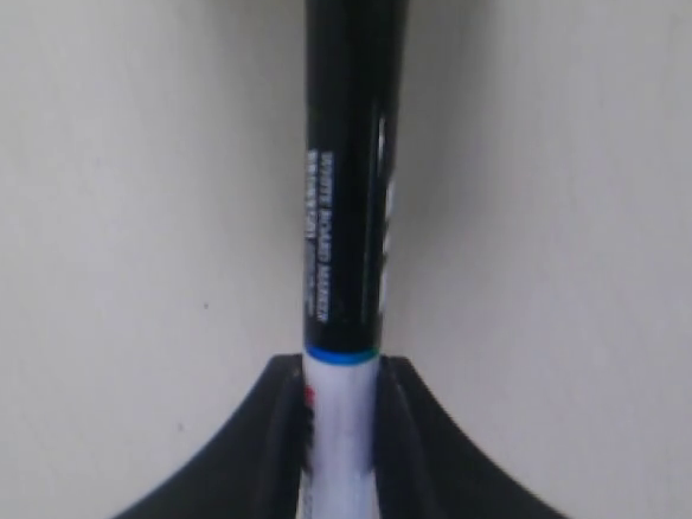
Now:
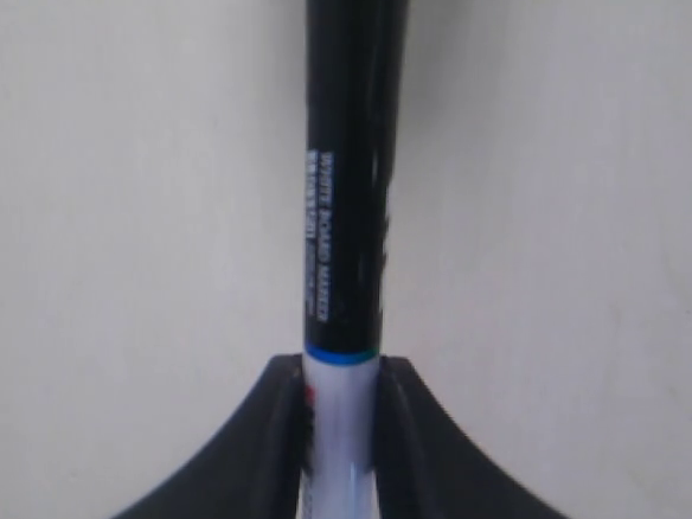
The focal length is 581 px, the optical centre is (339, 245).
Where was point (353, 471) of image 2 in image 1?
moved
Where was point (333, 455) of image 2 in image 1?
moved
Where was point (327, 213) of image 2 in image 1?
moved
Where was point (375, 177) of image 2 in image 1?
moved
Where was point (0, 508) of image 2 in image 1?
out of view
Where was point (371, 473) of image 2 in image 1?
moved
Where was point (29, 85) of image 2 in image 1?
out of view
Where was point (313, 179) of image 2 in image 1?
moved
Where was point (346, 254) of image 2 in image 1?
moved
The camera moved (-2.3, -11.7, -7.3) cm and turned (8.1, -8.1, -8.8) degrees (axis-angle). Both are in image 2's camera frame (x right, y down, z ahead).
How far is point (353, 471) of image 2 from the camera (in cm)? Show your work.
In image 1: it moved, so can't triangulate
Estimated depth ~ 10.3 cm
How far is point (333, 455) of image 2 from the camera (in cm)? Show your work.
In image 1: it moved, so can't triangulate
Estimated depth ~ 10.2 cm
